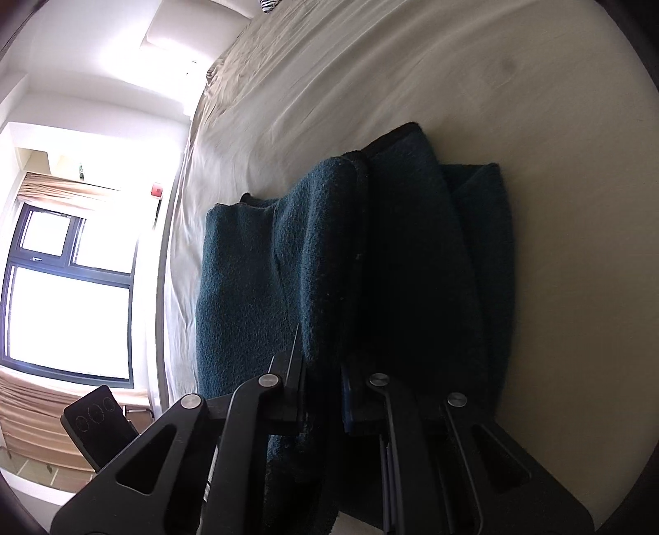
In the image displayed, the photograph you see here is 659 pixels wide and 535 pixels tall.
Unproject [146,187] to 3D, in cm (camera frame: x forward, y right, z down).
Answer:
(209.3, -183.0, -78.3)

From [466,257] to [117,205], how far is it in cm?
291.5

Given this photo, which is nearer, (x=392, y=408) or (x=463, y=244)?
(x=392, y=408)

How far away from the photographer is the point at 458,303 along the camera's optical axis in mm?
112

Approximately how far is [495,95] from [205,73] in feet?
6.946

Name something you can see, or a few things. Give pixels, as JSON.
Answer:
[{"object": "bright window", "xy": [66, 309]}, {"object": "teal fabric", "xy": [288, 268]}]

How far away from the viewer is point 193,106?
66.62 inches

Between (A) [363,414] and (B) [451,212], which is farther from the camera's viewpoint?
(B) [451,212]

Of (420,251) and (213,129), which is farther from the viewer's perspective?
(213,129)

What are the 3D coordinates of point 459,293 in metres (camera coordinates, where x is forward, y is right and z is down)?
(0.112, 0.066, 0.014)

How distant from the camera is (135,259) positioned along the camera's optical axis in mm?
2141

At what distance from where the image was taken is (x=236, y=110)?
48.3 cm

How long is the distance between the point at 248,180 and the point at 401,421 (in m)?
0.327

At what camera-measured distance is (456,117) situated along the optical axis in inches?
4.92

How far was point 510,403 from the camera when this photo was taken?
8.5 centimetres

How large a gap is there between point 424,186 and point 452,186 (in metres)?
0.017

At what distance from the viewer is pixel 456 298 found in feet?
0.369

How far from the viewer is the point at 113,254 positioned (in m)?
1.998
